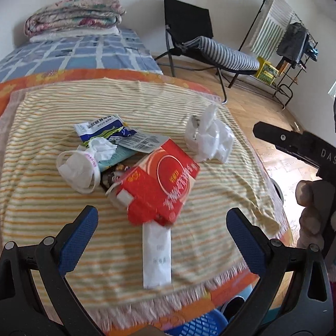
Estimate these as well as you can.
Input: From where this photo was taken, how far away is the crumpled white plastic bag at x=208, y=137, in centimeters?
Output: 27.2
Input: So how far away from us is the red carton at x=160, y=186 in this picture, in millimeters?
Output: 196
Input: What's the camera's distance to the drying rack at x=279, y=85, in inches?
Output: 71.4
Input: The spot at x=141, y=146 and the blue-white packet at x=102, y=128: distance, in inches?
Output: 3.0
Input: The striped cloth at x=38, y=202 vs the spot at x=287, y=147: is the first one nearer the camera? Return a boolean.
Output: False
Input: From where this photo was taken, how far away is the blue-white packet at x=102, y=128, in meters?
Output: 0.250
